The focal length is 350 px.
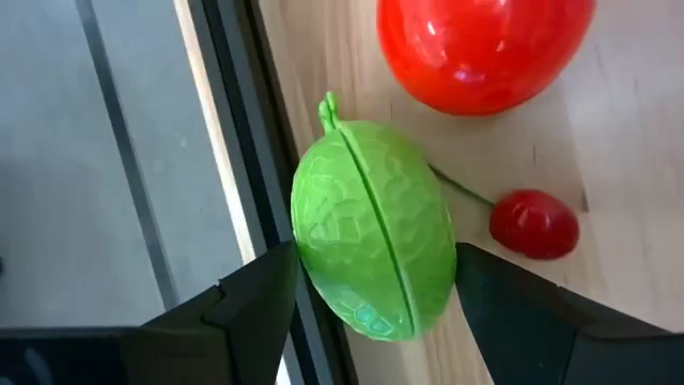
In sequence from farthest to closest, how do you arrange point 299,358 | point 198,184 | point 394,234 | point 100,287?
point 100,287
point 198,184
point 299,358
point 394,234

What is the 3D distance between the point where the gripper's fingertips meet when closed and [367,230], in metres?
0.024

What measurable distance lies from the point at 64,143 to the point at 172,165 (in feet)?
2.067

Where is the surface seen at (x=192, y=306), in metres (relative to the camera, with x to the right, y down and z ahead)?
(-0.028, 0.021, 0.065)

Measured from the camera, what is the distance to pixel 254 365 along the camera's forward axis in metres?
0.070

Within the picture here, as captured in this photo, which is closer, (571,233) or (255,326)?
(255,326)

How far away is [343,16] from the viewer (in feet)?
0.432

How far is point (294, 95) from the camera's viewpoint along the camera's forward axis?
0.468 ft

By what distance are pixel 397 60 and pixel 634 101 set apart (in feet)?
0.245

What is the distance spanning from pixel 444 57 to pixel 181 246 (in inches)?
54.98

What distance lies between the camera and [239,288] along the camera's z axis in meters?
0.073

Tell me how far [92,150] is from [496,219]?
68.08 inches

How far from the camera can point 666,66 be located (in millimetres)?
101

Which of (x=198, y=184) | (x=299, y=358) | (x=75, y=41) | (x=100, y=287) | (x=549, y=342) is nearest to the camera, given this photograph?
(x=549, y=342)

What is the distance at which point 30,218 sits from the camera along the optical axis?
64.01 inches

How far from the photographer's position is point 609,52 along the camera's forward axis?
0.344ft

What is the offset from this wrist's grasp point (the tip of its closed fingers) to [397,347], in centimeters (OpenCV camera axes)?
(1.1, 4.2, 3.1)

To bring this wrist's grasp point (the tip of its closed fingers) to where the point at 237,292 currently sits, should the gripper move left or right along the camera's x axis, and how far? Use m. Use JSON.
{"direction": "left", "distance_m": 0.032}

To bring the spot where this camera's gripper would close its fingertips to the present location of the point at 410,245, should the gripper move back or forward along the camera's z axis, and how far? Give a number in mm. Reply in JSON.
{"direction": "back", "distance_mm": 22}

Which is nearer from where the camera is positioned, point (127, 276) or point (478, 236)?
point (478, 236)

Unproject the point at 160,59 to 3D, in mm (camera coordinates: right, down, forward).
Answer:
(-661, -492, 1234)

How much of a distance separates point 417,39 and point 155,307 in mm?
1607

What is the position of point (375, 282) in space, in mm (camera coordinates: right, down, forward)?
(8, 22, 90)

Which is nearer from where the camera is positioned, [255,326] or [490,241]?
[255,326]

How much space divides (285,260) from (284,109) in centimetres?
7.6

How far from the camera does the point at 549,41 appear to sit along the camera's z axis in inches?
3.25

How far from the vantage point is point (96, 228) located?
4.833ft
